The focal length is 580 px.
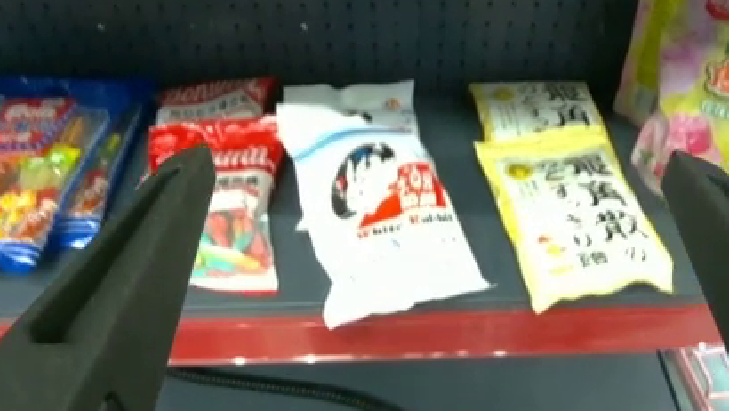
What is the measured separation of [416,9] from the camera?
1.871 feet

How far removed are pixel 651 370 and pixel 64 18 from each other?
806 mm

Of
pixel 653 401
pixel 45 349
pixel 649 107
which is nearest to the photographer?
pixel 45 349

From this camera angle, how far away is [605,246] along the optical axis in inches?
18.03

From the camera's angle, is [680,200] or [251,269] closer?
[680,200]

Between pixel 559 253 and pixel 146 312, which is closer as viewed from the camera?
pixel 146 312

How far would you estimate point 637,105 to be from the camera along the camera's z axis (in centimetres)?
57.7

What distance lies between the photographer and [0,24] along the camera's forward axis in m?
0.606

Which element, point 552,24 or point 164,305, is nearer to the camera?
point 164,305

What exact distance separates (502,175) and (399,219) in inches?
4.68

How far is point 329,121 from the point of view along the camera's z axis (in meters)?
0.497

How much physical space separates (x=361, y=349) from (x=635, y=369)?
0.489 meters

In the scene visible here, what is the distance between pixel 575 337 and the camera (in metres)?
0.453

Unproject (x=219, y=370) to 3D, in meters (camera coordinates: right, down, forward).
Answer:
(-0.188, 0.218, 0.794)

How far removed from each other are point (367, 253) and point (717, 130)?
300 mm

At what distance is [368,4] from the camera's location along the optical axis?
1.865 feet

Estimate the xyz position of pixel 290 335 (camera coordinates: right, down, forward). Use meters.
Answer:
(-0.054, 0.099, 0.453)

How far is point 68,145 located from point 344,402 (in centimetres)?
44.3

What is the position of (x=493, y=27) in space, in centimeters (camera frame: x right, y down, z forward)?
(13.0, -17.7, 57.9)

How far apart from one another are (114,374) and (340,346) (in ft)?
1.251

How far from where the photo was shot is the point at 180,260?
4.42 inches

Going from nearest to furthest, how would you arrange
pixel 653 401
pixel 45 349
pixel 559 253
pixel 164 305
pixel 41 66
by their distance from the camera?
pixel 45 349
pixel 164 305
pixel 559 253
pixel 41 66
pixel 653 401

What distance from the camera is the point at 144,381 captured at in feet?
0.313
